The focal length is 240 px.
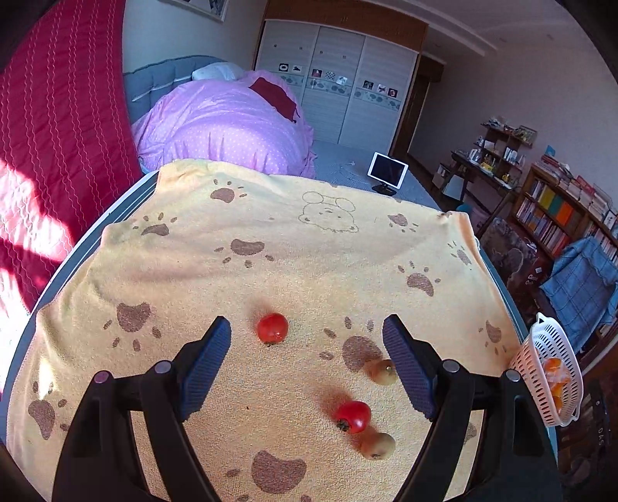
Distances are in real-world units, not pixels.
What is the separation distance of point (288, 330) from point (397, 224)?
300 millimetres

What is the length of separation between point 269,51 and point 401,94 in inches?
82.90

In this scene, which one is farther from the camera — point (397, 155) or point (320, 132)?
point (397, 155)

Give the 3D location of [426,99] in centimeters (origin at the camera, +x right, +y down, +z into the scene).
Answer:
(275.8, -357.2, 410.1)

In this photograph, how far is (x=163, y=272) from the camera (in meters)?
0.238

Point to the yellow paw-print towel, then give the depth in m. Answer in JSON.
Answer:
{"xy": [270, 240], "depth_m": 0.315}

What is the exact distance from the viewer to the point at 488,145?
7.027 ft

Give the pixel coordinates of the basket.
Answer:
[549,347]

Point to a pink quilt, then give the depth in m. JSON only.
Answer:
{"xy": [224, 119], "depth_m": 0.854}

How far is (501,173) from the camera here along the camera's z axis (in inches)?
76.14

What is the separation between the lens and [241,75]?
5.288 feet

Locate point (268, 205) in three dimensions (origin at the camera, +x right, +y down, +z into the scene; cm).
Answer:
(-6.2, -8.0, 37.9)

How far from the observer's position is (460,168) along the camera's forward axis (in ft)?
8.527

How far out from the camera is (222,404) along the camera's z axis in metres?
0.160

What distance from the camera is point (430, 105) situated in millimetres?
3936

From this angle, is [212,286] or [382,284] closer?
[212,286]

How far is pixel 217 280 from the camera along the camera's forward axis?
245 mm

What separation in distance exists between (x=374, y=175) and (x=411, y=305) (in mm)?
1340

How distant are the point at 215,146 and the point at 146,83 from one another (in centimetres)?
73.6

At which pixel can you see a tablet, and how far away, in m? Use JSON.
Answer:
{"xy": [386, 170], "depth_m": 1.375}
